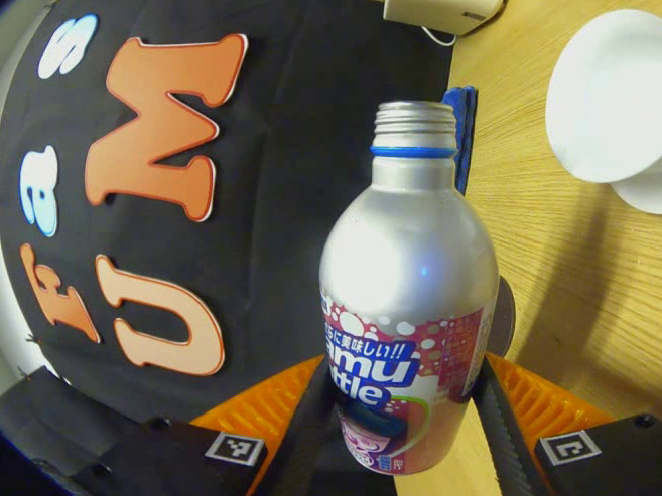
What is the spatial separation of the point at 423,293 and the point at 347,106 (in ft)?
1.62

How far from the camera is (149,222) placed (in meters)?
0.52

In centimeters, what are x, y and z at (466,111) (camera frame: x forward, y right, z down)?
(34.3, 16.2, -19.6)

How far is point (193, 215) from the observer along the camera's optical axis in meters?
0.51

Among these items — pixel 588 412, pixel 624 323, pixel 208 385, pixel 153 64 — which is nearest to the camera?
pixel 588 412

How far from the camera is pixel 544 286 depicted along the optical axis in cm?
18.9

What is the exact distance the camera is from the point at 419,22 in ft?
1.19

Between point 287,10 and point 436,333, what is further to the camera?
point 287,10

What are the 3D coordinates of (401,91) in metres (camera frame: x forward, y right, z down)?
(0.491, 0.112, -0.311)

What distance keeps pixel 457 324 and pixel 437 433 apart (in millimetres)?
66

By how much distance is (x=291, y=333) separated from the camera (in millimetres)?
560

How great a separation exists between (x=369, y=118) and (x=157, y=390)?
0.79m

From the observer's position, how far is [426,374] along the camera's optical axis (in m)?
0.10

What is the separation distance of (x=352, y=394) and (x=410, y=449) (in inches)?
1.67

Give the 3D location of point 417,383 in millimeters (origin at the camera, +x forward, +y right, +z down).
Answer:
(96, 27, 52)

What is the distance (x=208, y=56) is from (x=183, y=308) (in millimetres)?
511

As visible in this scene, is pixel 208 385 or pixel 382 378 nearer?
pixel 382 378

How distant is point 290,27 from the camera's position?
47.0cm

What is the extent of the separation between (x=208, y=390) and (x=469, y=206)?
68.2 centimetres

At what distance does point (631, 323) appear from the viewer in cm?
10.2

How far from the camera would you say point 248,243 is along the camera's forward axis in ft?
1.73

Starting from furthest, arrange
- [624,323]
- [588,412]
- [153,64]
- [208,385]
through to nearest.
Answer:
[208,385]
[153,64]
[624,323]
[588,412]

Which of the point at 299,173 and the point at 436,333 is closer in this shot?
the point at 436,333
